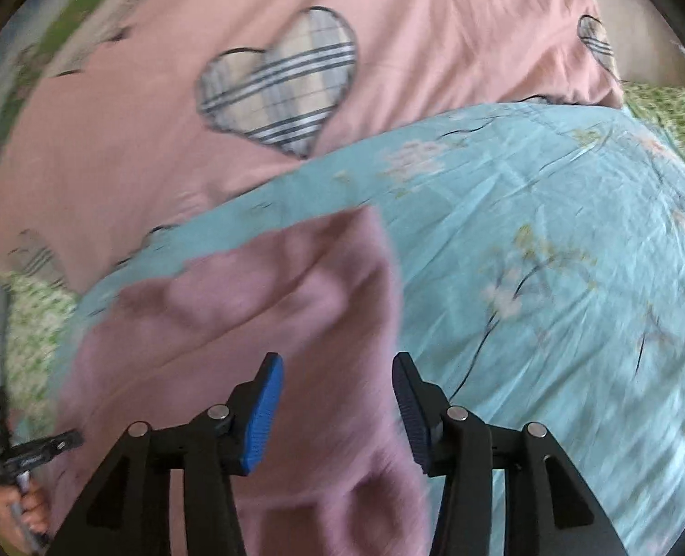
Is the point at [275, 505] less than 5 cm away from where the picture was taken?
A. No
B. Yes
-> A
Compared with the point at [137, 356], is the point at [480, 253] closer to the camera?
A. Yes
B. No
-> A
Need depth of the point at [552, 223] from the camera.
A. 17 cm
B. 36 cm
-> A
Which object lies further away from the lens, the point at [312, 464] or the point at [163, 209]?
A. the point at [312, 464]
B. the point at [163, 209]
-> B
